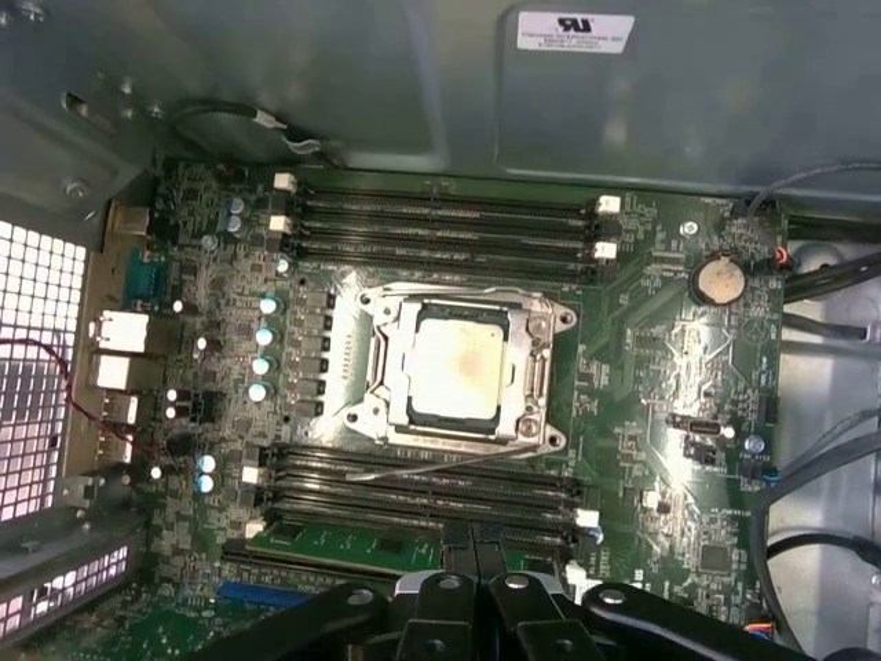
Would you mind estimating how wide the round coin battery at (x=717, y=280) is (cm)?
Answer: The round coin battery at (x=717, y=280): about 2.3 centimetres.
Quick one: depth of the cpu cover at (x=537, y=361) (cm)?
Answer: Estimated at 24.6 centimetres.
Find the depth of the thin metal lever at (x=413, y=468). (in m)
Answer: Its depth is about 0.251 metres.
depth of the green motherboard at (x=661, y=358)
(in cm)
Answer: Approximately 24.7 centimetres.
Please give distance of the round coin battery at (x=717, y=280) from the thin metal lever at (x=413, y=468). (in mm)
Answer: Straight line: 161 millimetres.
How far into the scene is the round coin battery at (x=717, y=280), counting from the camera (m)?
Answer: It's roughly 0.242 metres from the lens.
